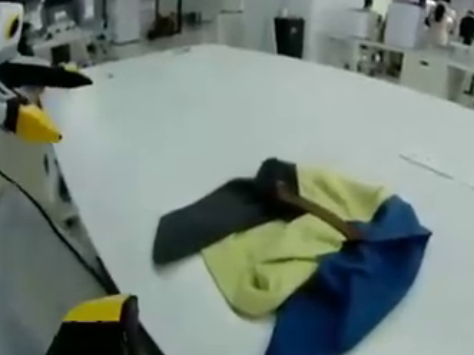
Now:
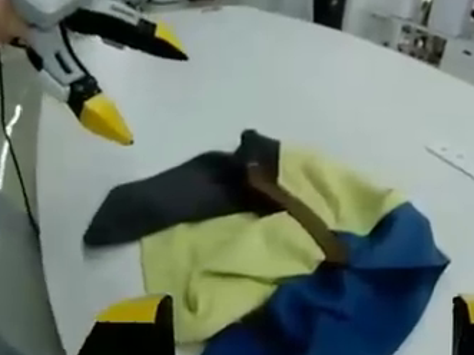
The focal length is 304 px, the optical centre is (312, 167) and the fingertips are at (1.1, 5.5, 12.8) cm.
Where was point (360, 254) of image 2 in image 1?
[369, 233]
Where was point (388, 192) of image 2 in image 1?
[379, 189]
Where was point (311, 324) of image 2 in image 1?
[348, 281]
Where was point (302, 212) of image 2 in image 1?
[322, 212]
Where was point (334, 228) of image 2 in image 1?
[347, 219]
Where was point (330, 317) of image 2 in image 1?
[359, 275]
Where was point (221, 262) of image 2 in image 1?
[274, 253]
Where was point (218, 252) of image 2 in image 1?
[268, 248]
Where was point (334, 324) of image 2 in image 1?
[363, 279]
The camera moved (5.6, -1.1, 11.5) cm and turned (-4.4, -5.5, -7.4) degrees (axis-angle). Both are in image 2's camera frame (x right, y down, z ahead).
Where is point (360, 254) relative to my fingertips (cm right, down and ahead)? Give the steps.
Same point in image 1: (369, 233)
Lens distortion: small
Without the rotation = (369, 233) rotated by (4.4, 5.5, 7.4) degrees = (391, 219)
Shift in y = 219 - 254 = -35 px
Pixels from centre = 219 - 167 = 52 px
Depth = (focal length * move down - pixels from centre * move ahead) / shift = (304 * (-1.1) - 52 * 11.5) / (-35) = (-334.4 - 598) / (-35) = -932.4 / (-35) = 26.6 cm
Right of the camera ≈ 4.3 cm
Down from the camera ≈ 7.9 cm
From the fingertips = (right, down, depth) - fingertips = (4.3, 7.9, 26.6) - (1.1, 5.5, 12.8) = (3.2, 2.4, 13.8) cm
Would closing now pinch that exact spot? no
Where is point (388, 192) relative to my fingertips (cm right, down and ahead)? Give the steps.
Same point in image 1: (379, 189)
Lens distortion: too large to triangulate
Depth ≈ 30.7 cm
Right of the camera = (x - centre x) * depth / focal length = (388 - 312) * 30.7 / 304 = 7.7 cm
Down from the camera = (y - centre y) * depth / focal length = (192 - 167) * 30.7 / 304 = 2.5 cm
From the fingertips = (right, down, depth) - fingertips = (7.7, 2.5, 30.7) - (1.1, 5.5, 12.8) = (6.6, -3.0, 17.9) cm
Would closing now pinch that exact spot? no
